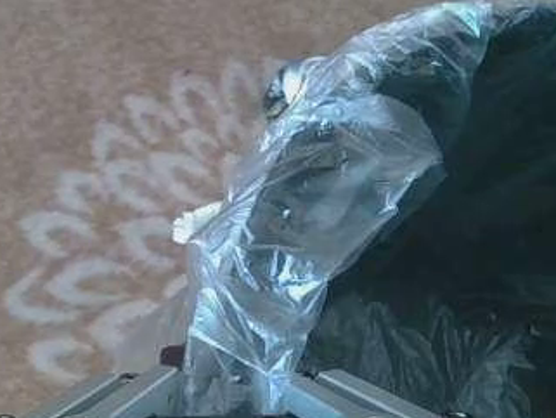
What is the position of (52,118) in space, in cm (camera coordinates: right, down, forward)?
(-18.4, -7.4, 54.0)

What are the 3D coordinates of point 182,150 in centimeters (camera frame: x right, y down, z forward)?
(-7.9, -4.9, 55.9)

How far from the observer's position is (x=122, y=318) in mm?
489

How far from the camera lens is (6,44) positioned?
557 millimetres

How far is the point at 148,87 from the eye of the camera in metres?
0.575

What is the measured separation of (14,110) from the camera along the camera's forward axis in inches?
21.04

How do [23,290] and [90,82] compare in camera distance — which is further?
[90,82]

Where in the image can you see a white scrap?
[196, 226]

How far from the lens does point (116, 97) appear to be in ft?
1.848

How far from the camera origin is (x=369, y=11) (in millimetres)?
672

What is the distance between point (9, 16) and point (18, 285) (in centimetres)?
24.7

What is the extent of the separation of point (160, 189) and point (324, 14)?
9.73 inches

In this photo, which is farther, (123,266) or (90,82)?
(90,82)

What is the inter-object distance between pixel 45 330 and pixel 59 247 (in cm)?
6.4

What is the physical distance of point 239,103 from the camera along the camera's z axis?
591mm

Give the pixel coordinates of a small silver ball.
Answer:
(279, 89)

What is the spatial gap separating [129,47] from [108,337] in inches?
10.13

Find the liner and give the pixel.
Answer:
[307, 191]

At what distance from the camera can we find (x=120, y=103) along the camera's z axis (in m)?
0.562
